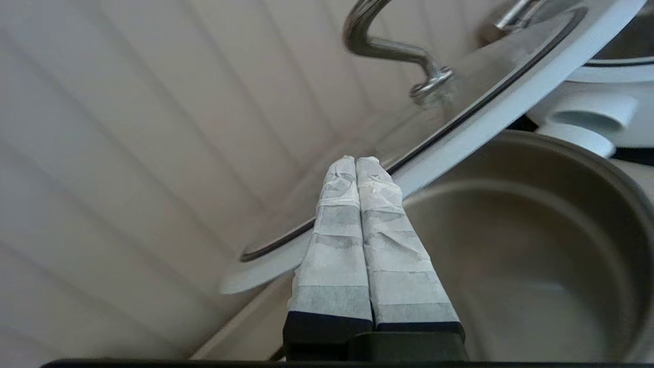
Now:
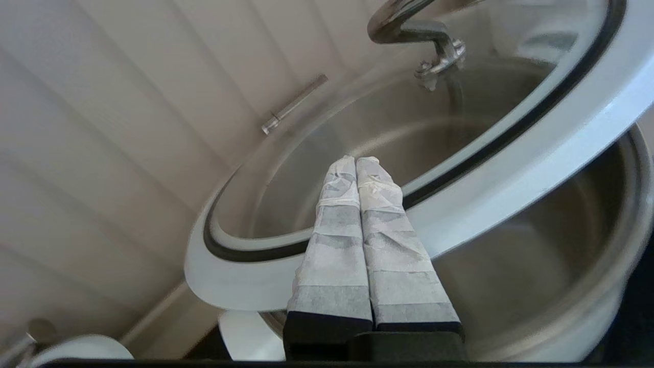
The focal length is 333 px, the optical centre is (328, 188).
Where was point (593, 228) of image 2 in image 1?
[624, 295]
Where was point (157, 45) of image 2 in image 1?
[217, 109]
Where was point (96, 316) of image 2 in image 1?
[144, 350]
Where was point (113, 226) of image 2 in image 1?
[167, 267]
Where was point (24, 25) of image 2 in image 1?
[115, 99]
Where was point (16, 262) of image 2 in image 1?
[84, 300]
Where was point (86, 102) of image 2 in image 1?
[155, 160]
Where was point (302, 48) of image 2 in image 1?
[341, 106]
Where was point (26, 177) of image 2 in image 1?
[101, 225]
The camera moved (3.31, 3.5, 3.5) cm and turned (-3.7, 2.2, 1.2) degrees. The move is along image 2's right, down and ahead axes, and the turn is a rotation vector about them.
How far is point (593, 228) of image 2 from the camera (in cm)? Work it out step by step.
In image 1: (624, 295)
Lens distortion: small
Corrected for the turn = (624, 295) rotated by (3.7, -2.2, -1.2) degrees = (599, 263)
Shift in y = 263 - 228 = 35 px
Pixels from centre = 263 - 188 = 75 px
Depth = (focal length · move down - pixels from centre · move ahead) / shift = (333 · 3.5 - 75 · 3.5) / 35 = (1165.5 - 262.5) / 35 = 903 / 35 = 25.8 cm
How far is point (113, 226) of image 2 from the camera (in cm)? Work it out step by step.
In image 1: (167, 267)
Lens distortion: small
Corrected for the turn = (167, 267) rotated by (3.7, -2.2, -1.2) degrees = (155, 249)
Shift in x = 155 - 113 = 42 px
Pixels from centre = 155 - 328 = -173 px
Depth = (focal length · move right - pixels from centre · move ahead) / shift = (333 · 3.31 - (-173) · 3.5) / 42 = (1102.23 - (-605.5)) / 42 = 1707.73 / 42 = 40.7 cm
